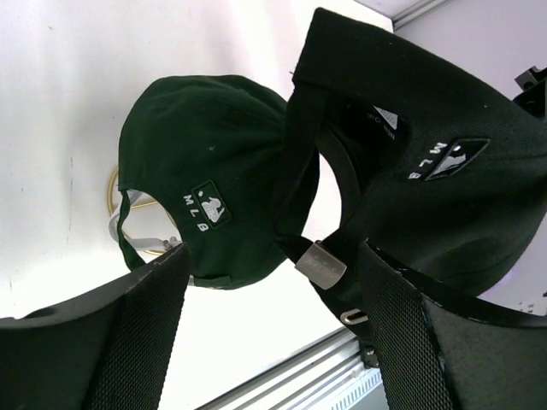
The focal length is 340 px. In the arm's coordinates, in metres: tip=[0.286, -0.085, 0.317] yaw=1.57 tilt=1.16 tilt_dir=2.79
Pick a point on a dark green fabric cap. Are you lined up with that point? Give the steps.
Dark green fabric cap: pixel (202, 137)
Going straight down, the gripper lands at: (111, 250)
Gap right in the image ~ 0.006 m
Gap up in the image ~ 0.075 m
Image right, in the arm's axes = (cos(yaw), sin(yaw)) = (cos(1.57), sin(1.57)) = (0.001, 1.000)
Image up, in the arm's axes = (-sin(yaw), cos(yaw)) = (-1.000, 0.001)
Move = gap right * image right + gap up * image up = 0.006 * (0.001, 1.000) + 0.075 * (-1.000, 0.001) = (-0.075, 0.006) m
Target = tip + move = (0.286, -0.085) + (-0.075, 0.006) = (0.211, -0.079) m
Distance to move = sqrt((-0.075)**2 + 0.006**2) = 0.075 m
Lined up (within 0.02 m)? 0.075 >= 0.02, so no
